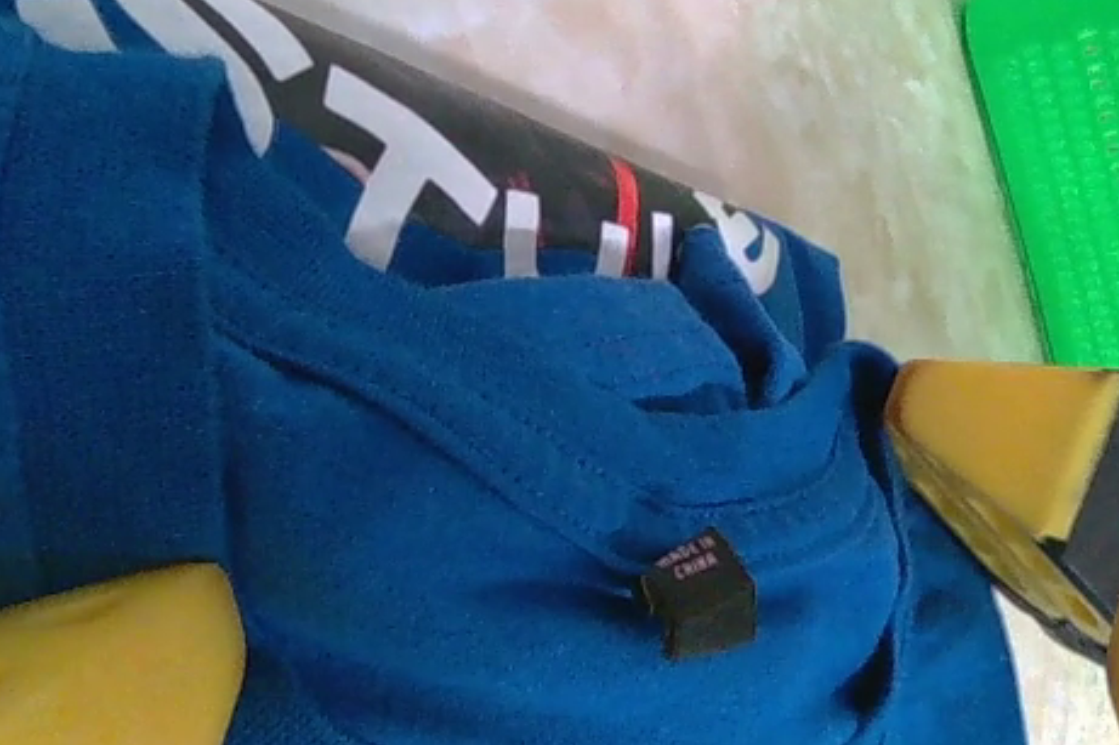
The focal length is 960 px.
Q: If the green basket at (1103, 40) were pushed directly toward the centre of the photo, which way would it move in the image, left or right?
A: left
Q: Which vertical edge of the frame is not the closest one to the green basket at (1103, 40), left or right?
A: left
